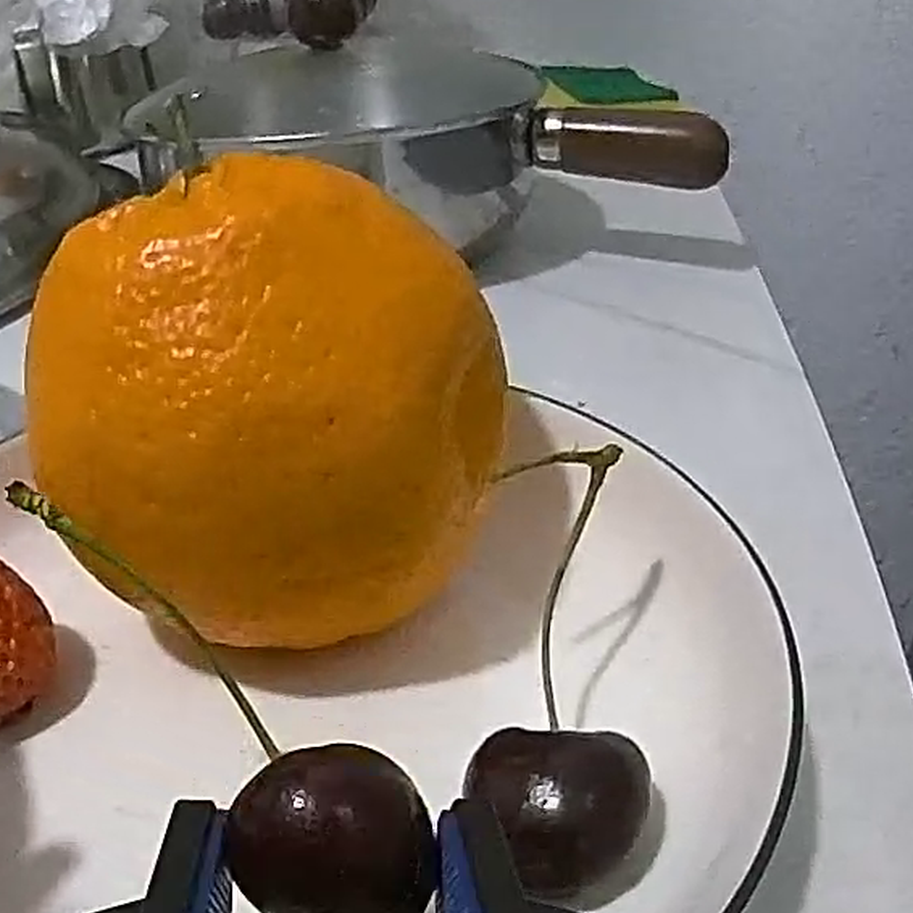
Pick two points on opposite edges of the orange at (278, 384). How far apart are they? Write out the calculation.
True span ≈ 7.9 cm
Endpoints: (124, 560), (422, 221)
Span in the image = √((422 - 124)² + (560 - 221)²) = 451 px
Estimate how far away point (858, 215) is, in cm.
58.7
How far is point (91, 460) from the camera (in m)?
0.159
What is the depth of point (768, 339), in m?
0.313
